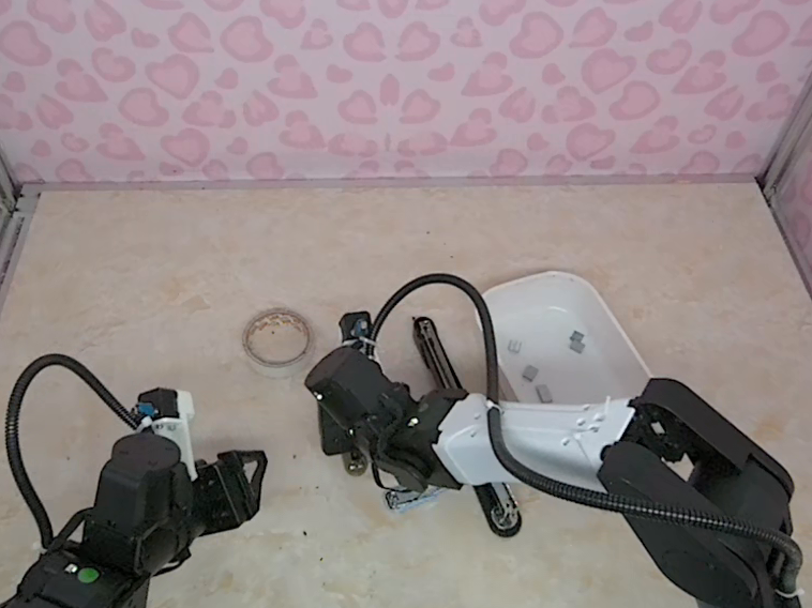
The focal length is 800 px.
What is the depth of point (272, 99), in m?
1.154
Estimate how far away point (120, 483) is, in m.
0.636
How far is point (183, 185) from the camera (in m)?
1.260
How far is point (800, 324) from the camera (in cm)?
106.5
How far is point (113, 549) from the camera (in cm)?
64.8
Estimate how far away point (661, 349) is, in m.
1.042
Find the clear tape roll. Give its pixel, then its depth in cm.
(275, 336), 105.6 cm
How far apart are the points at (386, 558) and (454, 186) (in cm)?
56.8
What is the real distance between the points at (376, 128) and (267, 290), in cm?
29.4
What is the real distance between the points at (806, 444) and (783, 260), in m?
0.296
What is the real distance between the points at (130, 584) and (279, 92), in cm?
71.3
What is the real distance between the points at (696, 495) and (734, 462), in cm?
4.0
